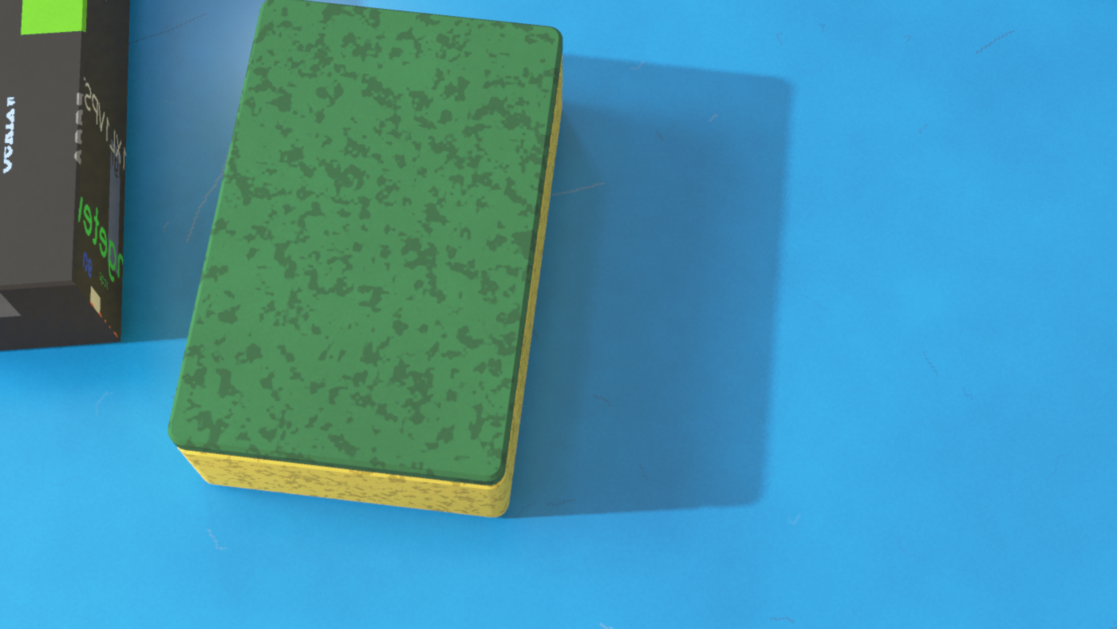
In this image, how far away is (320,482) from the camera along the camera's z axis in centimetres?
34.4

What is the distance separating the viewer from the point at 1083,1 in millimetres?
411

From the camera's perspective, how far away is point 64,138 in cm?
35.0

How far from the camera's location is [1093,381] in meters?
0.37

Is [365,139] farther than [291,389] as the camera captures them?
Yes

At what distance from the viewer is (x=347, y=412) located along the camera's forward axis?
0.33 meters

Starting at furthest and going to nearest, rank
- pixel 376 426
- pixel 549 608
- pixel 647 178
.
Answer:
pixel 647 178 → pixel 549 608 → pixel 376 426

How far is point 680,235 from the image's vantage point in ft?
1.26

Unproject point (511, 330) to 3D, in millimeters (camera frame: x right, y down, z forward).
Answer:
(-11, 3, 336)

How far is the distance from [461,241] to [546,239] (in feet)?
0.15

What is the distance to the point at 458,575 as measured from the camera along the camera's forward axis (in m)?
0.35

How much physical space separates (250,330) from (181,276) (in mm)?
53

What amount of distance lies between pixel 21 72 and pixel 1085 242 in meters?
0.27

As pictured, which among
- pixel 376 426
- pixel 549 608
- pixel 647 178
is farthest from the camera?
pixel 647 178

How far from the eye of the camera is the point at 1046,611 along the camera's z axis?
13.83 inches

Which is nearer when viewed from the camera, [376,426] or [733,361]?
[376,426]

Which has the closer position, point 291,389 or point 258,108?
point 291,389

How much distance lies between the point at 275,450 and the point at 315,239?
0.165ft

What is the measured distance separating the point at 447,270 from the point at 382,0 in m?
0.10

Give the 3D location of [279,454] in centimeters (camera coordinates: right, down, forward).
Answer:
(-6.0, 3.0, 32.7)

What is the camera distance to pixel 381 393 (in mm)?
331

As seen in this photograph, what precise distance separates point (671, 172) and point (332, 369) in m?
0.11

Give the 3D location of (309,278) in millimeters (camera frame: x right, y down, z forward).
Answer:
(-56, -8, 341)
